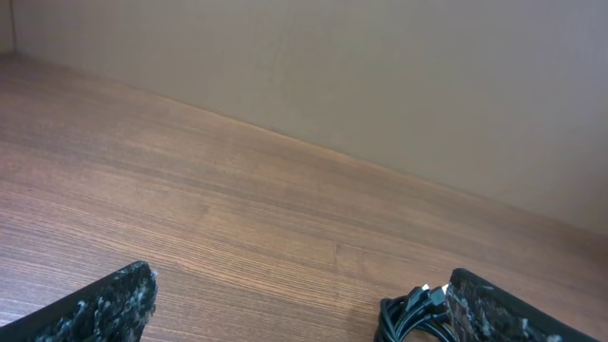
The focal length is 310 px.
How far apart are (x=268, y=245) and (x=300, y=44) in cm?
37.0

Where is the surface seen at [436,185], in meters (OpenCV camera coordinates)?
(0.278, 0.029, 0.647)

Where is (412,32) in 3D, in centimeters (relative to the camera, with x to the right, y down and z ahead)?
(18.6, -24.0, 52.7)

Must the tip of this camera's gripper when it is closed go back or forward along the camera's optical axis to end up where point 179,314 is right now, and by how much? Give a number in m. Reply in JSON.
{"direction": "forward", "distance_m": 0.155}

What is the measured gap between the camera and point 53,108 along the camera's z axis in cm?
44.4

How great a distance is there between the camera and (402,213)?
0.505m

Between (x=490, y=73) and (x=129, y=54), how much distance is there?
2.180 ft

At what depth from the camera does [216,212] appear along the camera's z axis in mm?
368

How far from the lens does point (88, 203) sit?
0.316 m

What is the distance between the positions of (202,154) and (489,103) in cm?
52.5

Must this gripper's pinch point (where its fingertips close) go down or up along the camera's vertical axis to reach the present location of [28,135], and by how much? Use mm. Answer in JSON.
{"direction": "up", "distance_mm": 79}

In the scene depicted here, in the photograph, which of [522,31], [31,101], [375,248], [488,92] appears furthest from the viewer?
[488,92]

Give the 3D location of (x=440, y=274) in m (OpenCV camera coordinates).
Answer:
(0.178, 0.134, 0.402)

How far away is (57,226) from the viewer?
0.282 m

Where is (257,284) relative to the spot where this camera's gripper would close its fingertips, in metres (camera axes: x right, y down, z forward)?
(-0.044, 0.076, 0.204)

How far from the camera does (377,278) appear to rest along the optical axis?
35.8 centimetres

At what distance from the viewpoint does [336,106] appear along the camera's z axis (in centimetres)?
59.7

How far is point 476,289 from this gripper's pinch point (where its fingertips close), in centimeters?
4.9

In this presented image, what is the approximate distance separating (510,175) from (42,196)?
2.540 feet

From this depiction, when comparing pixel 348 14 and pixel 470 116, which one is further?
pixel 470 116

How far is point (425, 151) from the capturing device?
630 mm

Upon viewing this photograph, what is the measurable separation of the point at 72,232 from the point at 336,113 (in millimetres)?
457

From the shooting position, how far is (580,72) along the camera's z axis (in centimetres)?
54.0

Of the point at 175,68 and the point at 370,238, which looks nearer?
the point at 370,238

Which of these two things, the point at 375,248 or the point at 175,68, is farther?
the point at 175,68

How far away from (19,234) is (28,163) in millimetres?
112

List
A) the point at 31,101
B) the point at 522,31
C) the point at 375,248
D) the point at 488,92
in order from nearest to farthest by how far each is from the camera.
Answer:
the point at 375,248, the point at 31,101, the point at 522,31, the point at 488,92
